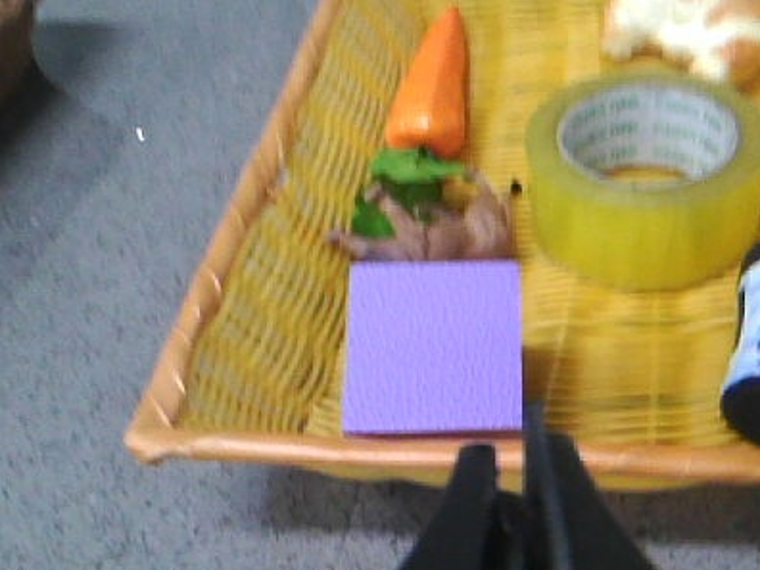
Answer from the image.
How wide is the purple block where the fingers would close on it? 0.058 m.
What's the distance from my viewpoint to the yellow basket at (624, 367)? 0.391 m.
